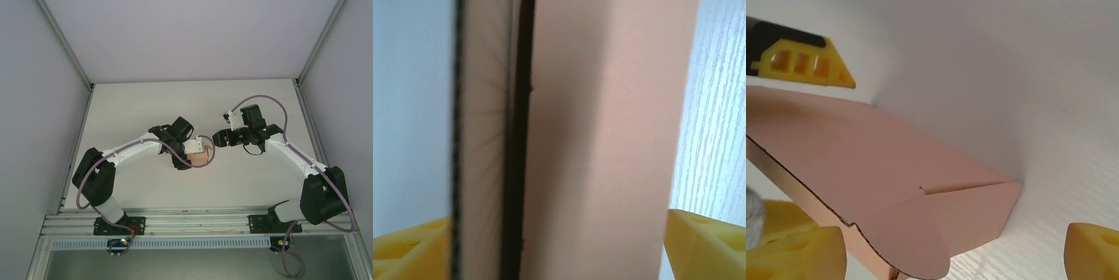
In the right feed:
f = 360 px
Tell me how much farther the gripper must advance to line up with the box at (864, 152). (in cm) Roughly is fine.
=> 9 centimeters
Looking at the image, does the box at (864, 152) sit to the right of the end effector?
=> Nope
